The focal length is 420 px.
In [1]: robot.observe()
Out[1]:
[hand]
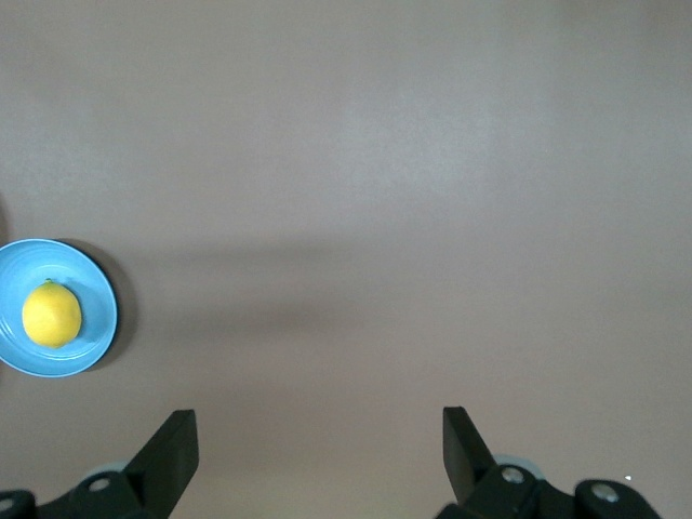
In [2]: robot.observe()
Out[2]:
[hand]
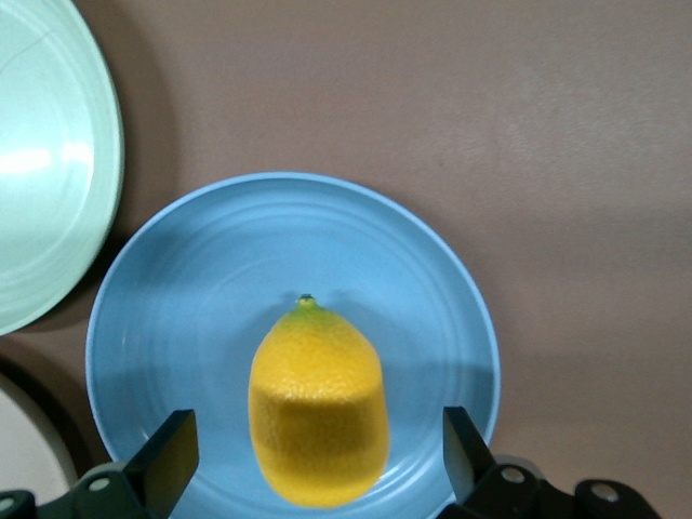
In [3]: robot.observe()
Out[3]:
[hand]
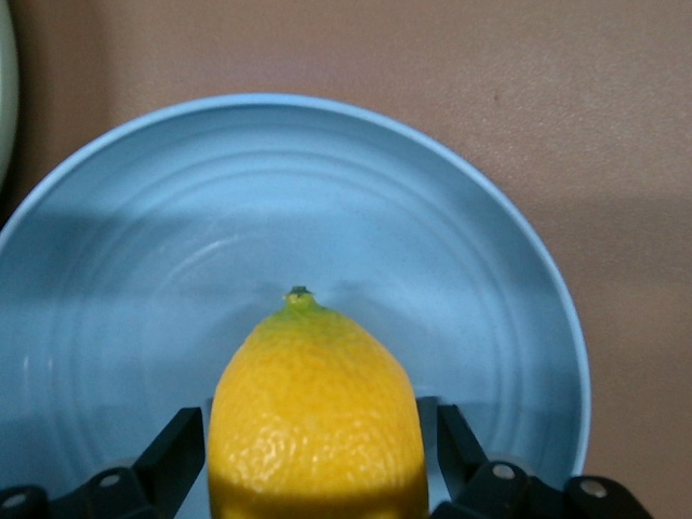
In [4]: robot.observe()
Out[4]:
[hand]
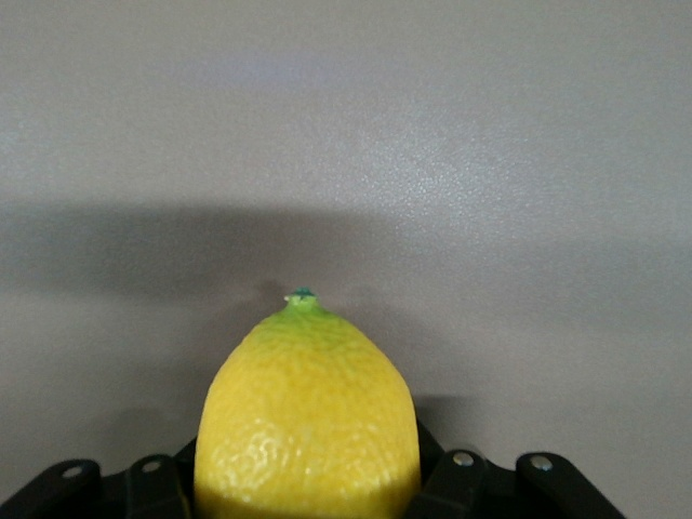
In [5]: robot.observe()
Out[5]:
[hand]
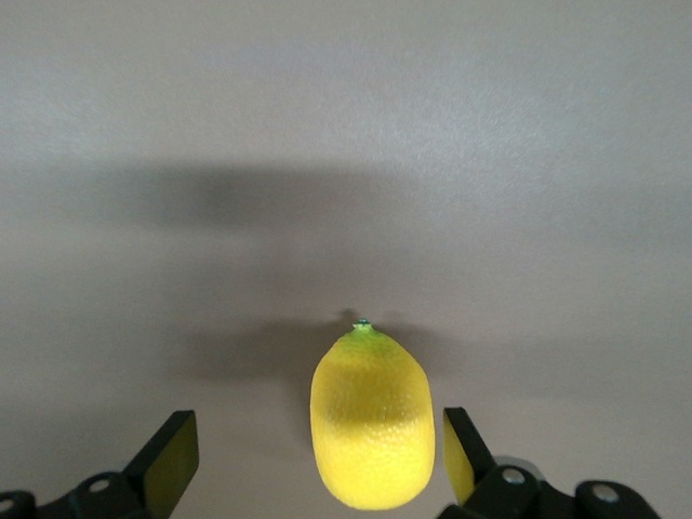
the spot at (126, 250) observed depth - 9 inches.
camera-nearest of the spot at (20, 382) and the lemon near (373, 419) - The lemon near (373, 419).
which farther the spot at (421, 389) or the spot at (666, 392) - The spot at (666, 392).
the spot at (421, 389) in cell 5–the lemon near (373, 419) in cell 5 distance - 1 inch.
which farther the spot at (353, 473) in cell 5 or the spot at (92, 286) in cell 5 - The spot at (92, 286) in cell 5.
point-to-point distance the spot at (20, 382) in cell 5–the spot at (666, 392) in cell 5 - 14 inches.
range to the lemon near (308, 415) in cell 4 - 4 inches.
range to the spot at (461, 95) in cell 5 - 8 inches.
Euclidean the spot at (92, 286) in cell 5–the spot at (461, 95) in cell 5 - 8 inches.
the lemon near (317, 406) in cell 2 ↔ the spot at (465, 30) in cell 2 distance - 7 inches.
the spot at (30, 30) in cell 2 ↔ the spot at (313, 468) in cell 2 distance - 9 inches.
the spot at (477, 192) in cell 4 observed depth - 6 inches.
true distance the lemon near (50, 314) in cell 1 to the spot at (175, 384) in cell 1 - 7 inches.
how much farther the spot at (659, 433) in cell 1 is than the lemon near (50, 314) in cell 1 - 3 inches.
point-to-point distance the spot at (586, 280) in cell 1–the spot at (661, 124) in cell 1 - 9 inches.
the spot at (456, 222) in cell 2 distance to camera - 8 inches.
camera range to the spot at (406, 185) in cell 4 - 6 inches.
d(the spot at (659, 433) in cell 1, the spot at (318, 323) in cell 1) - 21 inches.
